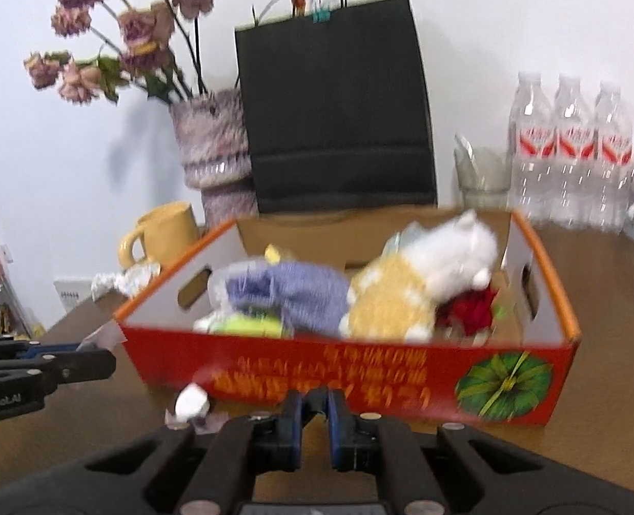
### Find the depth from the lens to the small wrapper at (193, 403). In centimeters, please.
About 25.7cm.

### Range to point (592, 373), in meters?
Somewhere near 0.229m.

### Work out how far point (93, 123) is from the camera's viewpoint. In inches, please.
30.2in, roughly.

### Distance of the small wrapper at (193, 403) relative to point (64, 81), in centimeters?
About 49.7cm.

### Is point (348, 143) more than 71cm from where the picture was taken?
no

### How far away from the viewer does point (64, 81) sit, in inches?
Roughly 16.8in.

